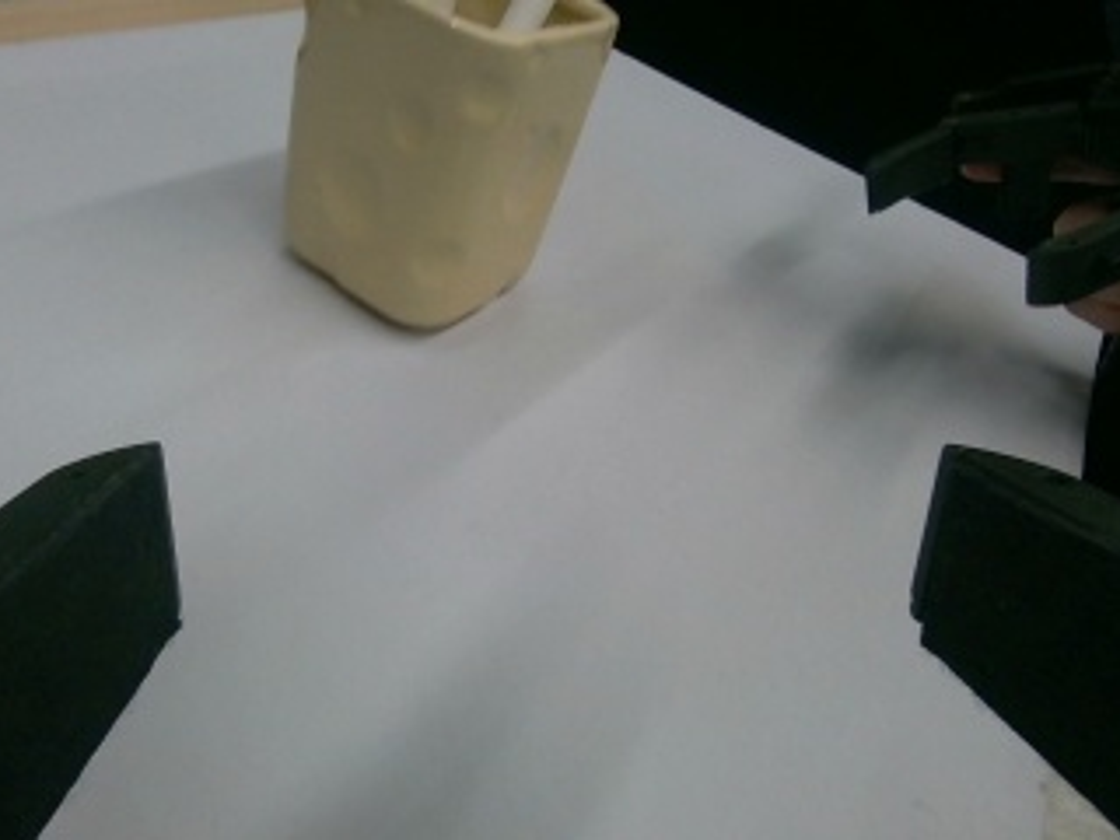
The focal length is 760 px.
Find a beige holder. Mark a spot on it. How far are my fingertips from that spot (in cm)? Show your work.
Where the fingertips would meet: pixel (541, 470), depth: about 11.4 cm
Beige holder: pixel (442, 99), depth: about 21.7 cm
Forward = object depth - fingertip depth = 21.7 - 11.4 = 10.3 cm
Right of the fingertips: about -1.9 cm
Down from the fingertips: about -9.9 cm
Total distance = sqrt(forward^2 + right^2 + down^2) = sqrt(10.3^2 + (-1.9)^2 + (-9.9)^2) = 14.4 cm
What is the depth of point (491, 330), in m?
0.297
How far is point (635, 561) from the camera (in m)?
0.237
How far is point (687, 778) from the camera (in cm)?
19.2
